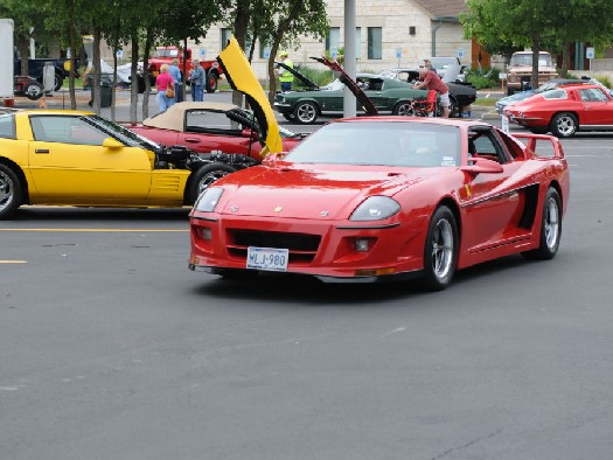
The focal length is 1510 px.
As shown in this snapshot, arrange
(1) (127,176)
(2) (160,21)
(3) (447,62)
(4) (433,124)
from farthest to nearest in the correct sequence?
(3) (447,62)
(2) (160,21)
(1) (127,176)
(4) (433,124)

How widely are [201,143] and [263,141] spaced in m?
2.01

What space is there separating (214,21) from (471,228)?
74.9 ft

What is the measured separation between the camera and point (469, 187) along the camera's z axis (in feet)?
38.5

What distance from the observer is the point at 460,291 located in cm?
1141

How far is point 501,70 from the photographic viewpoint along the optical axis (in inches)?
3072

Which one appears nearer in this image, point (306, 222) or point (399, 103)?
point (306, 222)

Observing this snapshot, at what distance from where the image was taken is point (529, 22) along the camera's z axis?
5222 cm

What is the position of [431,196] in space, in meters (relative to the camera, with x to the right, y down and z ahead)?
(0.91, -0.24, 11.05)

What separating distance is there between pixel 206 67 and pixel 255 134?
171 ft

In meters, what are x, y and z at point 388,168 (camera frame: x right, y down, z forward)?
(0.63, -0.47, 11.69)

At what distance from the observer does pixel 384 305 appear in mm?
10637

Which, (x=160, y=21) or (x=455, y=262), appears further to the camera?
(x=160, y=21)

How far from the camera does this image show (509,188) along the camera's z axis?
1255 centimetres

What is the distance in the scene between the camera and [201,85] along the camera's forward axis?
139 feet

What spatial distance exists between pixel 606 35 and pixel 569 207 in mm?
35805

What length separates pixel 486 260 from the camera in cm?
1251

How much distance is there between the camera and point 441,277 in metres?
11.3

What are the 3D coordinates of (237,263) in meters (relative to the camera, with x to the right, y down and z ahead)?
(-0.49, 0.24, 10.86)

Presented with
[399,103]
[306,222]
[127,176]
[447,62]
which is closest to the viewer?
[306,222]

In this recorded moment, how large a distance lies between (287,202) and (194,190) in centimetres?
611

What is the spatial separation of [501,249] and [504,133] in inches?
55.7

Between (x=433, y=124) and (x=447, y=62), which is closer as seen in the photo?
(x=433, y=124)
